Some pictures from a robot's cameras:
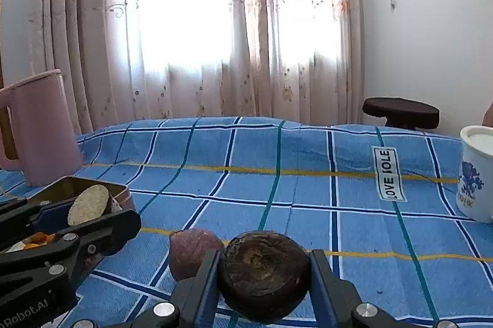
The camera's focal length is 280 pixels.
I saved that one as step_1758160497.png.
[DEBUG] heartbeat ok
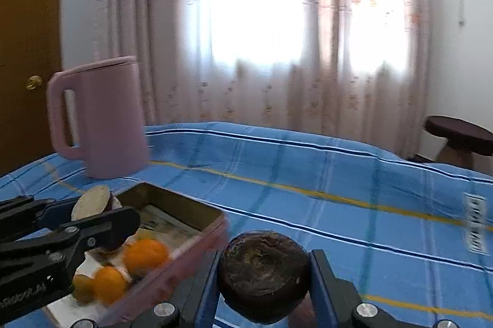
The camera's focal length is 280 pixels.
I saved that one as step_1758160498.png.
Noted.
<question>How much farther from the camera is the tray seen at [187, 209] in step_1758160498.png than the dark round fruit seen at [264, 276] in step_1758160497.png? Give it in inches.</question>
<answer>8.3 in.</answer>
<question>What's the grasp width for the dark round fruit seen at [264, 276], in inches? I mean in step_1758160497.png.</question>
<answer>1.5 in.</answer>
